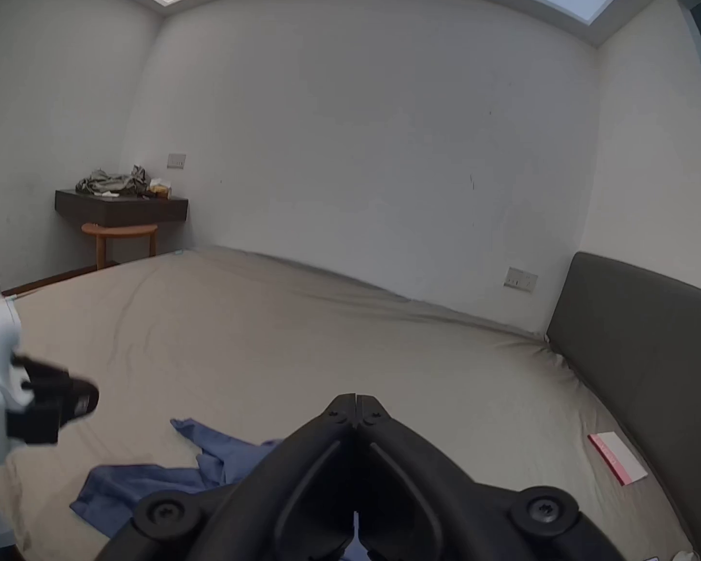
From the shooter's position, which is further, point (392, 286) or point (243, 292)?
point (392, 286)

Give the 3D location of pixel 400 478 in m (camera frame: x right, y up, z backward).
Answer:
(0.014, -0.054, -0.062)

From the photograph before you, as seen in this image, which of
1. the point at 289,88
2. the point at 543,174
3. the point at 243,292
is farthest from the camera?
the point at 289,88

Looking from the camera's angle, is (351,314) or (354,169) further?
(354,169)

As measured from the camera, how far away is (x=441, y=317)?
118.3cm

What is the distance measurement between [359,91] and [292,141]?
445 mm

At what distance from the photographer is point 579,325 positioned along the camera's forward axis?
0.949 m

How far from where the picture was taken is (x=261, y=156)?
1.382 meters

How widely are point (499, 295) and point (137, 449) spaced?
1495mm

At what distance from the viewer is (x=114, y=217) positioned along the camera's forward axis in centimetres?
102.7

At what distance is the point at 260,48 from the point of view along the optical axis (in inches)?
48.38

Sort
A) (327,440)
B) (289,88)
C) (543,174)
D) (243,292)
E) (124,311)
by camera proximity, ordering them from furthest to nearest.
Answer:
(289,88), (543,174), (243,292), (124,311), (327,440)

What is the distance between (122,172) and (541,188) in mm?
2889

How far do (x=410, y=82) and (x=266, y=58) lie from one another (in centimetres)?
87.1

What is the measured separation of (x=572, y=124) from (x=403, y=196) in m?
1.057

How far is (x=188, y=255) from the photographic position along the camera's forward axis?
1.247m

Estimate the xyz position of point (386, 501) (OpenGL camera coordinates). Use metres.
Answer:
(0.011, -0.069, -0.067)

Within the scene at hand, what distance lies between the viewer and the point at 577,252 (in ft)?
3.629

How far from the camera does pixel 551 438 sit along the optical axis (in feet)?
1.614

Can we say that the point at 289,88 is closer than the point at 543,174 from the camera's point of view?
No

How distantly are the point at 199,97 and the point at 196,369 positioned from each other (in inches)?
69.32

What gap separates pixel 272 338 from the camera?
2.401 feet

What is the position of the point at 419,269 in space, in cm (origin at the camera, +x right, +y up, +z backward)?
(34.2, 5.6, -134.5)
